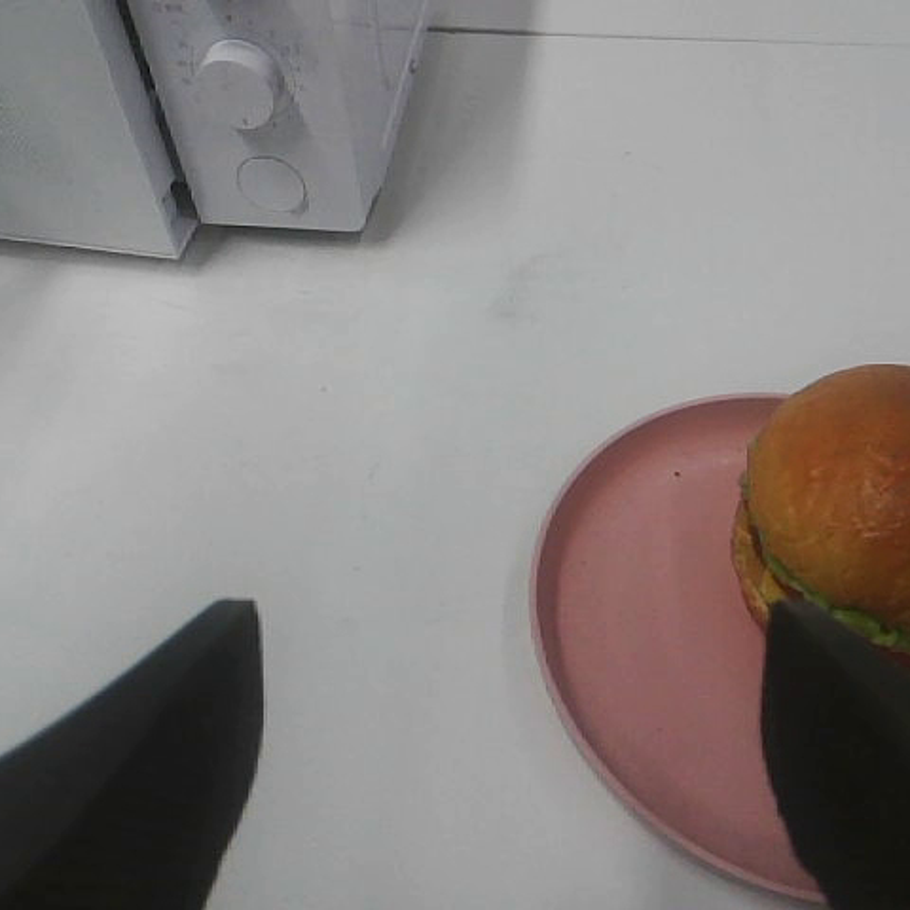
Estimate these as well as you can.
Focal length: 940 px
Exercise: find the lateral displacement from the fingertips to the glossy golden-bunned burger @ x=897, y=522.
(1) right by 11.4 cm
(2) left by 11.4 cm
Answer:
(1) right by 11.4 cm
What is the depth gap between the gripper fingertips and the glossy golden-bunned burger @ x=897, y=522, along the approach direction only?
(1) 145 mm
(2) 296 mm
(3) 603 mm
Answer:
(1) 145 mm
